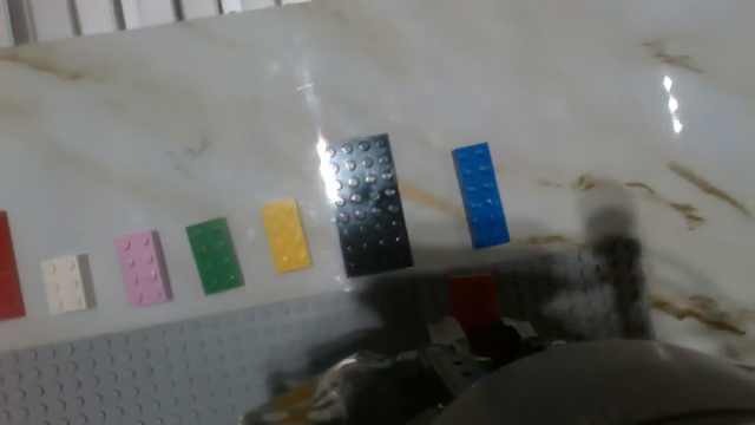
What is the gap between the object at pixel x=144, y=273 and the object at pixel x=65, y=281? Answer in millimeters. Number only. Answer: 13
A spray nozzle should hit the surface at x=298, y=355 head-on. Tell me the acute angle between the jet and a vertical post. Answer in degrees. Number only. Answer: 0
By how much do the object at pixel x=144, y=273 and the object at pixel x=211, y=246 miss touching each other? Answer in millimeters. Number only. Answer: 12
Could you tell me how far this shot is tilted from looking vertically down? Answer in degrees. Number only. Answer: 4
